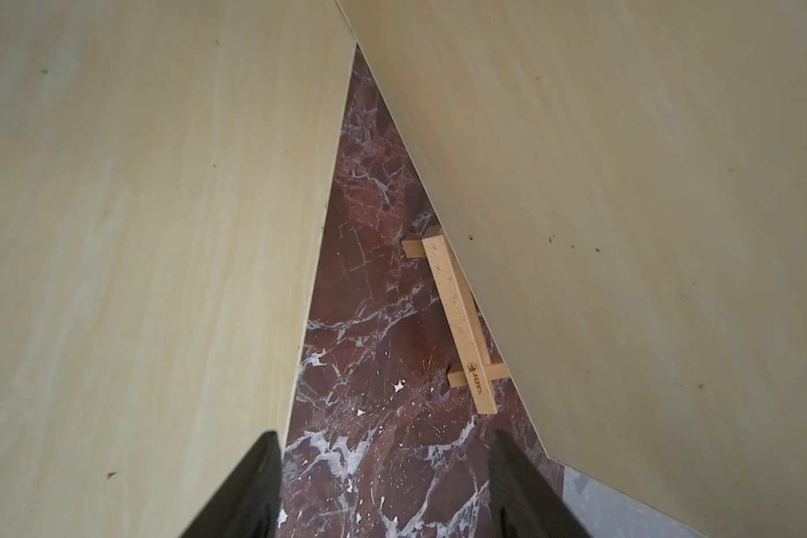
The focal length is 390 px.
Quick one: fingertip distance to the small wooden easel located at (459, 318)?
Distance is 11.2 inches.

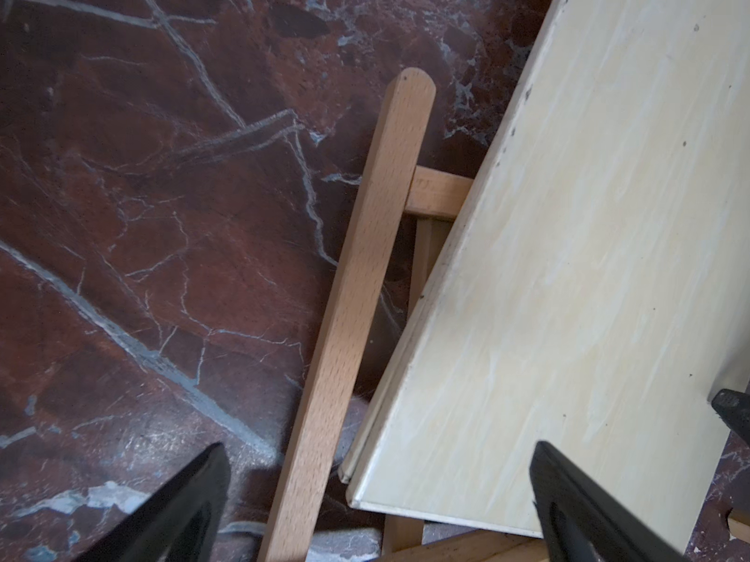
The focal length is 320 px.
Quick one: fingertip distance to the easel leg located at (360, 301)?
Distance is 2.3 inches.

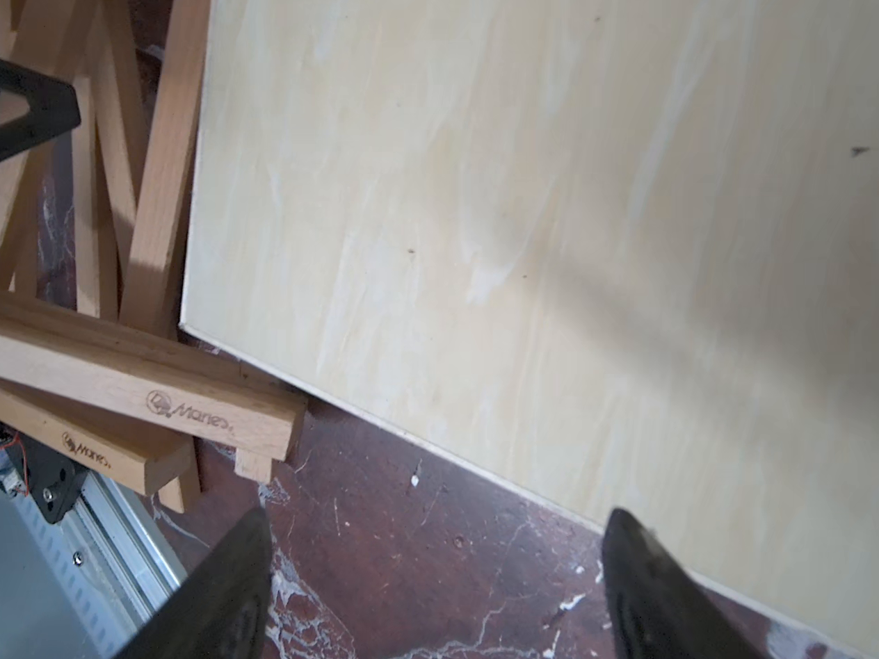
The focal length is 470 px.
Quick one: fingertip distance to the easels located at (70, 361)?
Distance is 7.1 inches.

